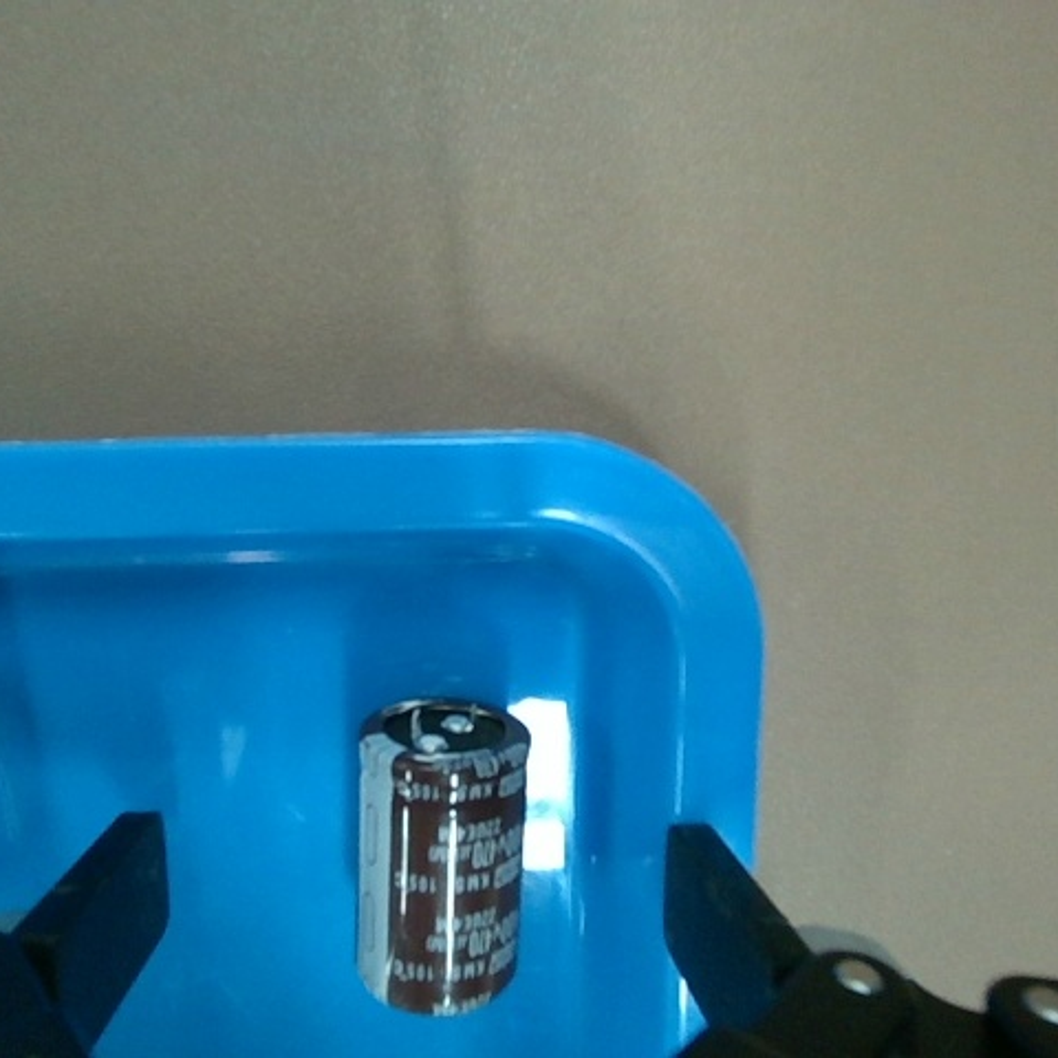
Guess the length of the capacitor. About 5.2 centimeters.
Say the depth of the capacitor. About 13.6 centimeters.
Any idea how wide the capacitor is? About 2.7 centimeters.
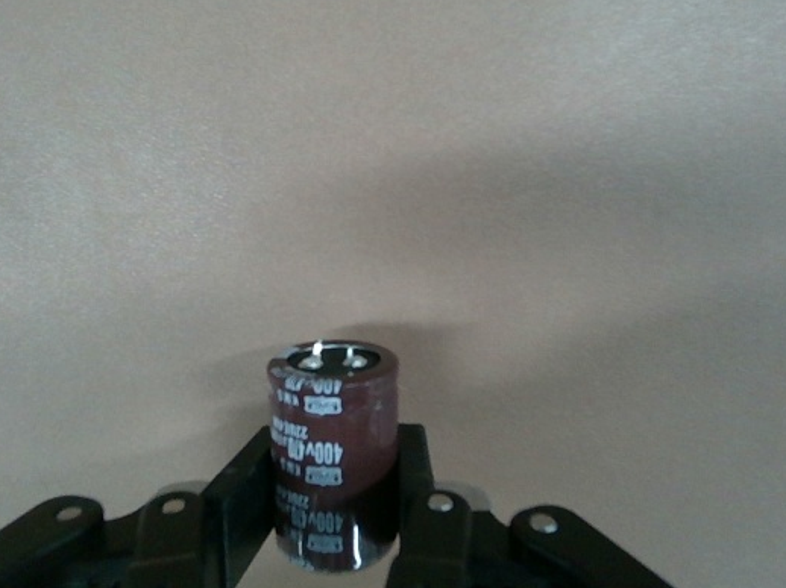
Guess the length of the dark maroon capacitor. About 5.1 centimeters.
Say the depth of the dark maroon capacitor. About 12.1 centimeters.
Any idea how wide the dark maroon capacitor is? About 2.7 centimeters.
